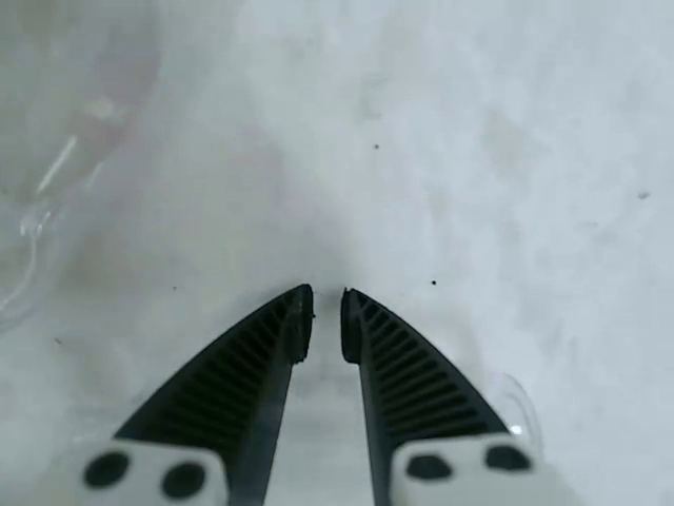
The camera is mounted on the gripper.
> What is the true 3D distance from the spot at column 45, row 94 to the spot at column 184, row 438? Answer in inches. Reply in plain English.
The straight-line distance between the spot at column 45, row 94 and the spot at column 184, row 438 is 3.9 inches.
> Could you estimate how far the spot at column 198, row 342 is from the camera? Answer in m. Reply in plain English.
Relative to the camera, the spot at column 198, row 342 sits at a depth of 0.148 metres.
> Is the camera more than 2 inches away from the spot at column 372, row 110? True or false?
true
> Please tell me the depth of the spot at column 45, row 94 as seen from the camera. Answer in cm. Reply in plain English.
From where the picture was taken, the spot at column 45, row 94 is about 12.5 centimetres away.
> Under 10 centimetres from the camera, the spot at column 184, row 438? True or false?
true
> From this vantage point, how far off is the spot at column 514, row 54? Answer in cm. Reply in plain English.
The spot at column 514, row 54 is at a depth of 12.8 centimetres.
